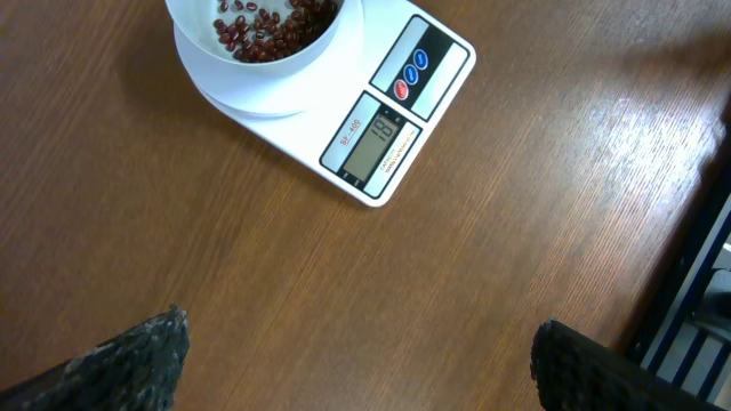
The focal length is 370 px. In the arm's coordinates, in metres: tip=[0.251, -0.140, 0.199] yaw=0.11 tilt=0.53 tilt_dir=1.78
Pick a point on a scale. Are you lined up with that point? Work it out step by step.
Scale: pixel (348, 113)
Where the gripper would land: (377, 265)
Error right in the picture ~ -0.023 m
Error up in the picture ~ 0.118 m
Picture right, in the arm's axes = (cos(yaw), sin(yaw)) = (cos(0.11), sin(0.11)) = (0.994, 0.110)
Picture up, in the arm's axes = (-sin(yaw), cos(yaw)) = (-0.110, 0.994)
Move = error right * picture right + error up * picture up = -0.023 * (0.994, 0.110) + 0.118 * (-0.110, 0.994) = (-0.036, 0.115) m
Goal = tip + move = (0.251, -0.140) + (-0.036, 0.115) = (0.215, -0.025) m
Length of the move = sqrt((-0.036)**2 + 0.115**2) = 0.121 m
Lined up (within 0.02 m)? 0.121 >= 0.02, so no
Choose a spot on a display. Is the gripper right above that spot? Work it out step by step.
Display: pixel (379, 135)
Where the gripper would land: (377, 265)
Error right in the picture ~ 0.001 m
Error up in the picture ~ 0.102 m
Picture right, in the arm's axes = (cos(yaw), sin(yaw)) = (cos(0.11), sin(0.11)) = (0.994, 0.110)
Picture up, in the arm's axes = (-sin(yaw), cos(yaw)) = (-0.110, 0.994)
Move = error right * picture right + error up * picture up = 0.001 * (0.994, 0.110) + 0.102 * (-0.110, 0.994) = (-0.010, 0.101) m
Goal = tip + move = (0.251, -0.140) + (-0.010, 0.101) = (0.241, -0.039) m
Length of the move = sqrt((-0.010)**2 + 0.101**2) = 0.101 m
Lined up (within 0.02 m)? 0.101 >= 0.02, so no
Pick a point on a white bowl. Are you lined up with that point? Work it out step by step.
White bowl: pixel (201, 16)
Where the gripper would land: (377, 265)
Error right in the picture ~ -0.126 m
Error up in the picture ~ 0.178 m
Picture right, in the arm's axes = (cos(yaw), sin(yaw)) = (cos(0.11), sin(0.11)) = (0.994, 0.110)
Picture up, in the arm's axes = (-sin(yaw), cos(yaw)) = (-0.110, 0.994)
Move = error right * picture right + error up * picture up = -0.126 * (0.994, 0.110) + 0.178 * (-0.110, 0.994) = (-0.145, 0.163) m
Goal = tip + move = (0.251, -0.140) + (-0.145, 0.163) = (0.106, 0.023) m
Length of the move = sqrt((-0.145)**2 + 0.163**2) = 0.218 m
Lined up (within 0.02 m)? 0.218 >= 0.02, so no
